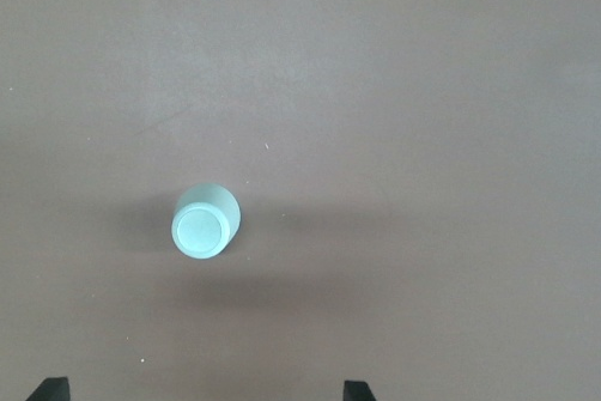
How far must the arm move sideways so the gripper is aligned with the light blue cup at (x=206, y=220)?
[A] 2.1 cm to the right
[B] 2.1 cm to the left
B
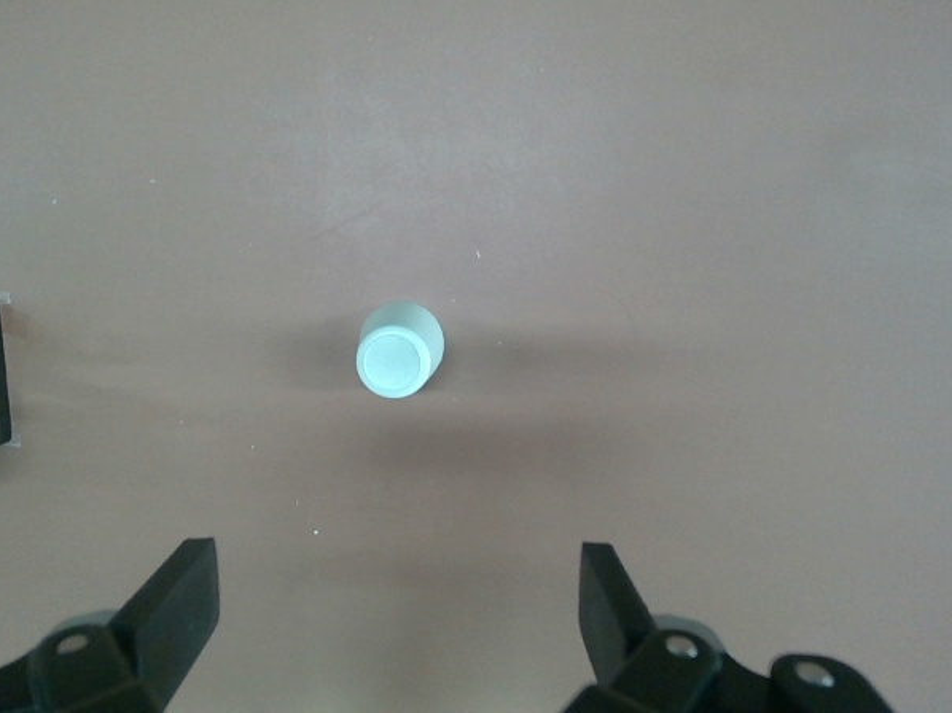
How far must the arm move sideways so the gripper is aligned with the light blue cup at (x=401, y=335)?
2.0 cm to the left.
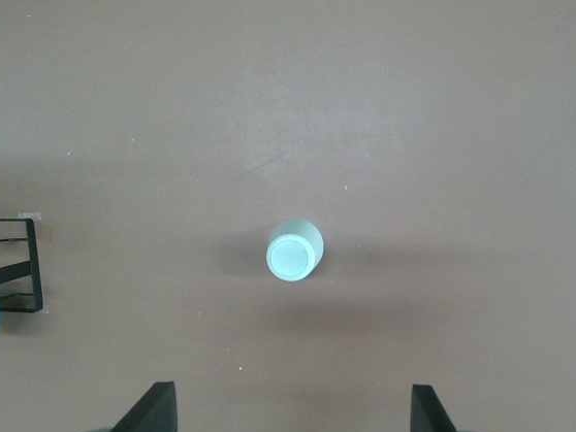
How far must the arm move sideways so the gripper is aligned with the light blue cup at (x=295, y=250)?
2.0 cm to the left.
